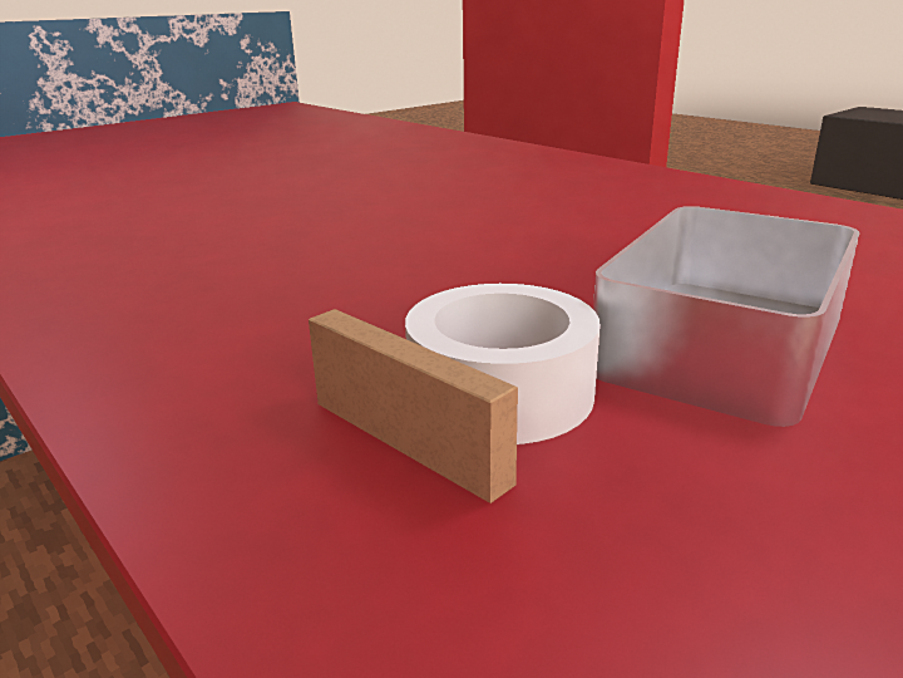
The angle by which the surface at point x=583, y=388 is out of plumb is 0 deg.
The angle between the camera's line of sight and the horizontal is 26 deg.
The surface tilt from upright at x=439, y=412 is 0 deg.
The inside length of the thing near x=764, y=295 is 17.3 centimetres.
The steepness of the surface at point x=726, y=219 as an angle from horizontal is 89 deg.
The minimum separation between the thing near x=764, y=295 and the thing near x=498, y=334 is 0.6 centimetres.
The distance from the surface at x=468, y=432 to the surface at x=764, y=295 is 31.8 centimetres.
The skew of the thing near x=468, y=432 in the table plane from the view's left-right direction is 44 deg.
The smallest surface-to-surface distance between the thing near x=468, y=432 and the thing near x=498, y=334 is 0.9 centimetres.
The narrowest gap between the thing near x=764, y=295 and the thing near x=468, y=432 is 11.5 centimetres.
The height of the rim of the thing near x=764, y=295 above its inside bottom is 6.1 centimetres.
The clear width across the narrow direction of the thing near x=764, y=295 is 11.7 centimetres.
